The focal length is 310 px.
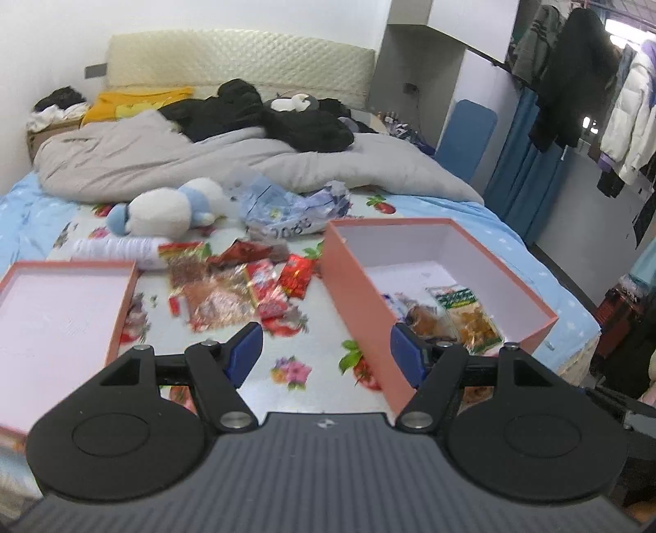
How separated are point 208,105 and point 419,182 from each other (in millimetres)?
840

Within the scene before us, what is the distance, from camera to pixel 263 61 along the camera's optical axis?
5.366 ft

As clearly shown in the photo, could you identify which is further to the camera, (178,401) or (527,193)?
(527,193)

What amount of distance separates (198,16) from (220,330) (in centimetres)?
199.2

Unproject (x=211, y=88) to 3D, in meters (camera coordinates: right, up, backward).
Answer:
(-0.733, 1.066, -1.622)

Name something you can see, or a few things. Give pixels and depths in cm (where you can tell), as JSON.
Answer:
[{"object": "crumpled plastic bag", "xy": [286, 204], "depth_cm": 71.0}, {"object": "box lid", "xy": [53, 311]}, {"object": "blue wrapper", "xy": [393, 304]}, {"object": "pink box", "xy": [361, 295], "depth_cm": 44.2}, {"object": "white bottle", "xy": [119, 248], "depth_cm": 46.2}, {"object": "green-topped snack pack", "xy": [468, 313], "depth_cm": 46.6}]

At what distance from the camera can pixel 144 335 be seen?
396 mm

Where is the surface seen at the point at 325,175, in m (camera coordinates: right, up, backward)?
(-0.008, 0.236, -0.858)

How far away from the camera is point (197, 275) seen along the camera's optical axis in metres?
0.507

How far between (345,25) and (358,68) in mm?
348

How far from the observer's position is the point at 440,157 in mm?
1928

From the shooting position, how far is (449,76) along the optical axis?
5.618 feet

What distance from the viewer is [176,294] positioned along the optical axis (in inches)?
18.67

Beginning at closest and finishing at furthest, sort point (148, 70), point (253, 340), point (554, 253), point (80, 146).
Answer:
point (253, 340)
point (80, 146)
point (148, 70)
point (554, 253)

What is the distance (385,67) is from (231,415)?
7.749 ft

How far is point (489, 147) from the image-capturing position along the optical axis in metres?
2.099

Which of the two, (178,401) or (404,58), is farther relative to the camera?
(404,58)

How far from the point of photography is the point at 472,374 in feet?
0.292
